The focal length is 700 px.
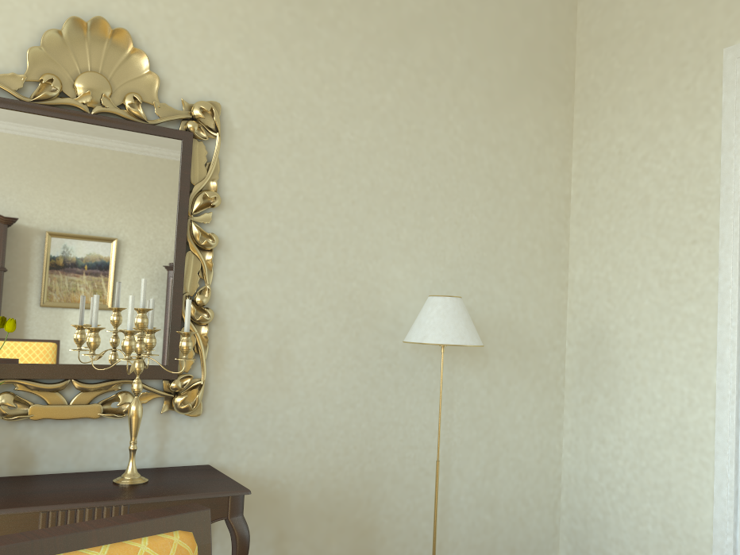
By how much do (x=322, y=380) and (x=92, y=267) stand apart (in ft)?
3.83

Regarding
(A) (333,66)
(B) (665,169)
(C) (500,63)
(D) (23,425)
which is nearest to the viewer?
(D) (23,425)

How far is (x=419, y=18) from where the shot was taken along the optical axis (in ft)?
12.1

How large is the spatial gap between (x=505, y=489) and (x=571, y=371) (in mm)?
791

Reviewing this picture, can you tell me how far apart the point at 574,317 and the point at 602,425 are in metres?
0.64

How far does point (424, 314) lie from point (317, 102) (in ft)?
3.71

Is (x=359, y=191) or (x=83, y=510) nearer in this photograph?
(x=83, y=510)

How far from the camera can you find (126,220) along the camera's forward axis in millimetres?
2845

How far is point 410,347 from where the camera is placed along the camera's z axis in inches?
142

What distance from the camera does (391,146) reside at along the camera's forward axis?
3578mm

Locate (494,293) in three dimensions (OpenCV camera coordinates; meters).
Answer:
(0.69, 0.09, 3.90)

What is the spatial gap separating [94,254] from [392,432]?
1665 mm

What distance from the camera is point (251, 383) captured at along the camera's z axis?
3.15 metres

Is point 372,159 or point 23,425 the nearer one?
point 23,425

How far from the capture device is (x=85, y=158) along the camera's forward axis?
2770 millimetres

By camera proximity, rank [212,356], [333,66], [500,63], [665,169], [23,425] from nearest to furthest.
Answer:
[23,425], [212,356], [333,66], [665,169], [500,63]

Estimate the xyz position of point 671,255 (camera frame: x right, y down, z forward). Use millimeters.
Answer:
(1540, -113, 3616)

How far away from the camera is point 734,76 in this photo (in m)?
3.38

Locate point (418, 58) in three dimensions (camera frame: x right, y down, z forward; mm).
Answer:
(254, -1142, 3684)

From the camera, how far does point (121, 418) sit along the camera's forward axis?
9.38ft

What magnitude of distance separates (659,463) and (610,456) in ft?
1.01

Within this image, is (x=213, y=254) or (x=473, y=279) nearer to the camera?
(x=213, y=254)

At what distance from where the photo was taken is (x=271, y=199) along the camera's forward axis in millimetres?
3228
